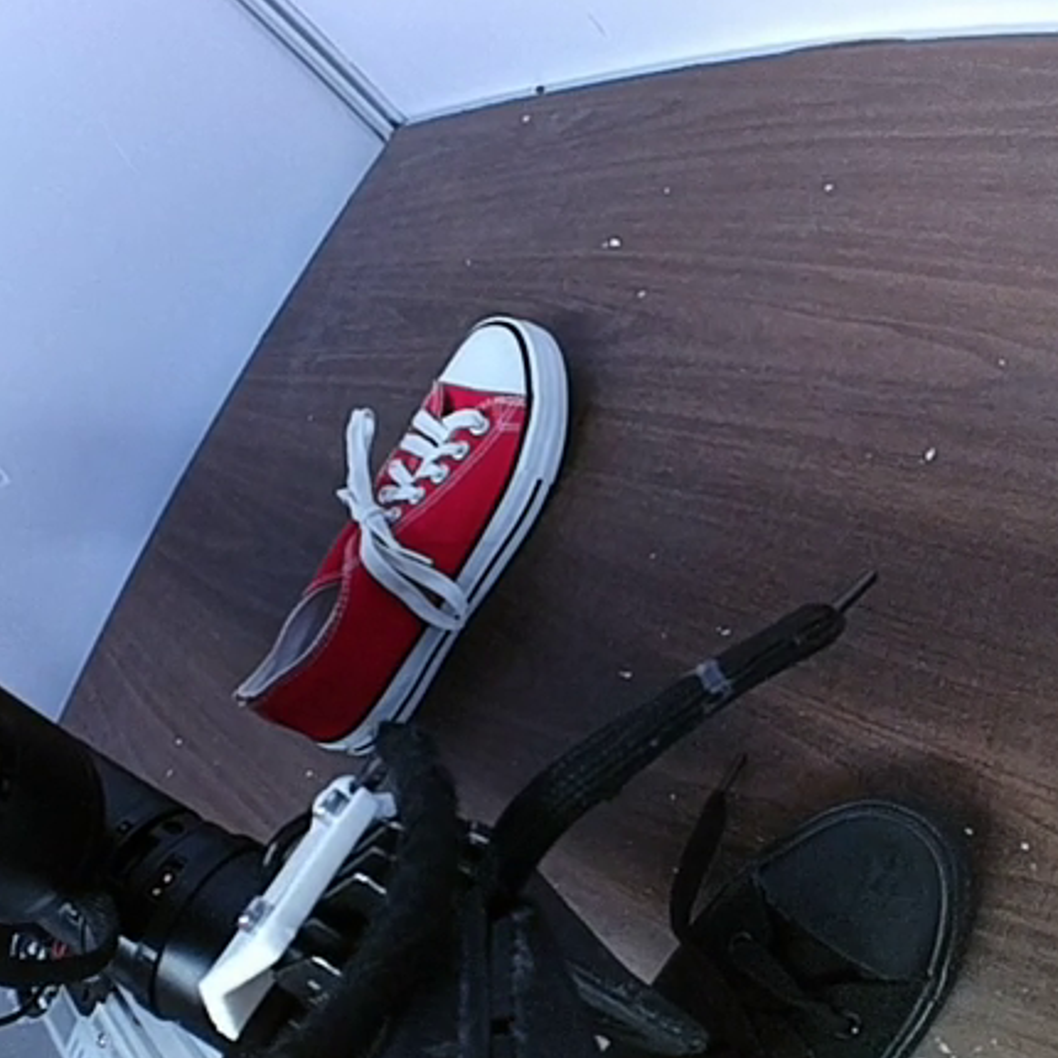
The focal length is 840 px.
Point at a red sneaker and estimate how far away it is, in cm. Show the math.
Position in the image: (434, 527)
Edges: (314, 738), (514, 321)
Apparent size = sqrt((514 - 314)^2 + (738 - 321)^2) = 462 px
Real size: about 23.8 cm
Distance = focal length * real size / apparent size = 840 * 23.8 / 462 = 43.3 cm
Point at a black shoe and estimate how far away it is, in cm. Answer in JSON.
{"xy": [818, 968], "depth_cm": 20.8}
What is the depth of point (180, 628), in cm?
59.1
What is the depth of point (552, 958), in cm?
7.5
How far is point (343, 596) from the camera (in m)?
0.394
